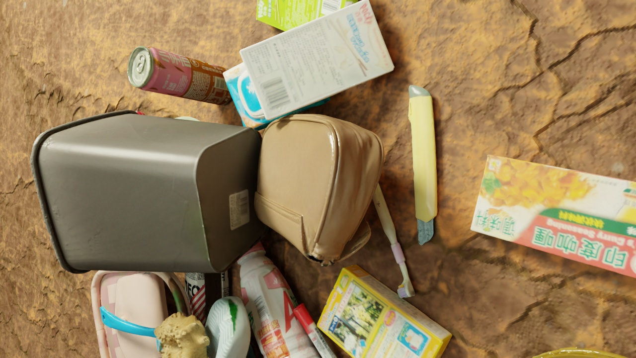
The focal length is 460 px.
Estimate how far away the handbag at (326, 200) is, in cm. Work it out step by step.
Opposite edges: (321, 114), (321, 265)
Actual size parallel to the image plane ≈ 17.0 cm
Size in pixels = 265 − 114 = 151 px
Depth = focal length × actual size ÷ size in pixels = 460 × 17.0 ÷ 151 = 51.8 cm
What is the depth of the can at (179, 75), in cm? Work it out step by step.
Opposite edges: (127, 68), (227, 87)
Actual size parallel to the image plane ≈ 14.5 cm
Size in pixels = √((227 − 127)² + (87 − 68)²) = 102 px
Depth = focal length × actual size ÷ size in pixels = 460 × 14.5 ÷ 102 = 65.4 cm
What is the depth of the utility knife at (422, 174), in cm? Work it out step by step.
Opposite edges: (417, 85), (428, 241)
Actual size parallel to the image plane ≈ 17.1 cm
Size in pixels = √((428 − 417)² + (241 − 85)²) = 156 px
Depth = focal length × actual size ÷ size in pixels = 460 × 17.1 ÷ 156 = 50.4 cm
